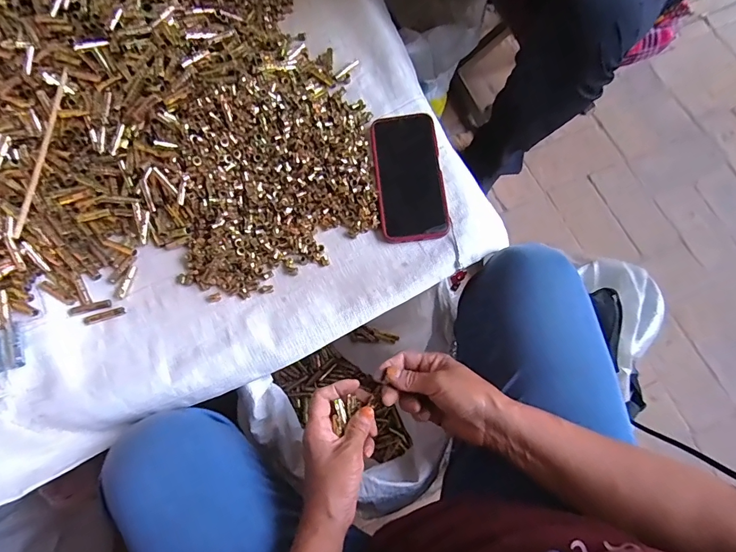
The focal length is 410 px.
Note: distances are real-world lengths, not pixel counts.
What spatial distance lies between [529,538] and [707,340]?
848 millimetres

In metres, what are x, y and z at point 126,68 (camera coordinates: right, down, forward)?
(-0.285, -0.244, 0.480)

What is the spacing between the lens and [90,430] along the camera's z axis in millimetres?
439

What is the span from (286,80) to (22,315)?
1.317 feet

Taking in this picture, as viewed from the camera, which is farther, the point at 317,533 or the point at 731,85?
the point at 731,85

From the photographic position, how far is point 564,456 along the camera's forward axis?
35.1cm

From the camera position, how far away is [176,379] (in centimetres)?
43.6

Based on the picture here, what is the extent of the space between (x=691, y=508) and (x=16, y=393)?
62.1 cm

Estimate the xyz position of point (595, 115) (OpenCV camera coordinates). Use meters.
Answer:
(0.561, -0.397, 1.004)

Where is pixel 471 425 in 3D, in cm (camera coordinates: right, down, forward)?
(9.9, 14.3, 38.9)

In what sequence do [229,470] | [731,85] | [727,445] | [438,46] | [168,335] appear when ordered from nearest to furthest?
[229,470] < [168,335] < [438,46] < [727,445] < [731,85]

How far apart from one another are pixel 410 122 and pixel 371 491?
43.1 cm

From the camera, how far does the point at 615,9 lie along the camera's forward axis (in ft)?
1.456

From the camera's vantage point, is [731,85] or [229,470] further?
[731,85]

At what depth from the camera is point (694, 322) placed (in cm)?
88.5

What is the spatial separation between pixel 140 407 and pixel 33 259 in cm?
20.6

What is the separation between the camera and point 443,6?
734 millimetres

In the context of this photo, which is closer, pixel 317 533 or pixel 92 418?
pixel 317 533

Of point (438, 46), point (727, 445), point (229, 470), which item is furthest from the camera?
point (727, 445)

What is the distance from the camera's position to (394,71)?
53.8cm

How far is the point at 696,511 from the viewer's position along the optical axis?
30.4 cm

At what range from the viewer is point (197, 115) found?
468 mm

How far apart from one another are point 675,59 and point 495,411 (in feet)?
3.701
